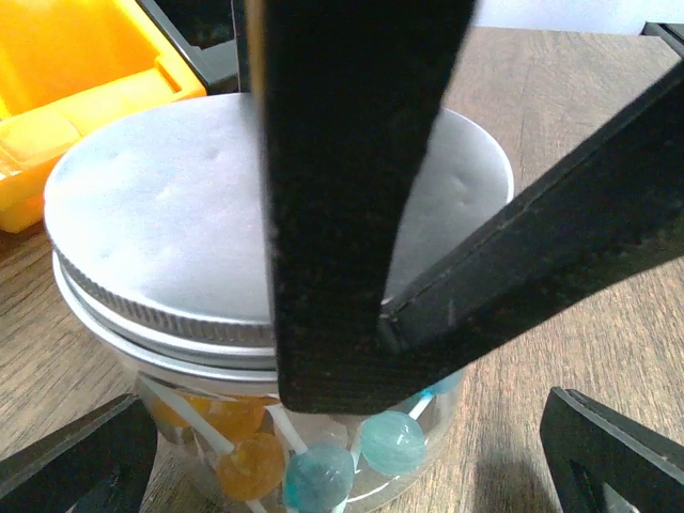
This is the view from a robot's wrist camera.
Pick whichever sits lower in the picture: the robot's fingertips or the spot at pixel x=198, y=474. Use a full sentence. The spot at pixel x=198, y=474 is lower in the picture.
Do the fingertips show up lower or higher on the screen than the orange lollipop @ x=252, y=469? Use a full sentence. In the photo, the fingertips appear higher than the orange lollipop @ x=252, y=469.
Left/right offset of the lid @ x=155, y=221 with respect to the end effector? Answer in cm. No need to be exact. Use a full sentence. The TCP must translate sideways to align with the lid @ x=155, y=221, by 3 centimetres to the left.
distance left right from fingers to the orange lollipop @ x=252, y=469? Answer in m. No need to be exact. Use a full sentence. The horizontal offset in the image from the tool tip to the orange lollipop @ x=252, y=469 is 0.02 metres to the left.
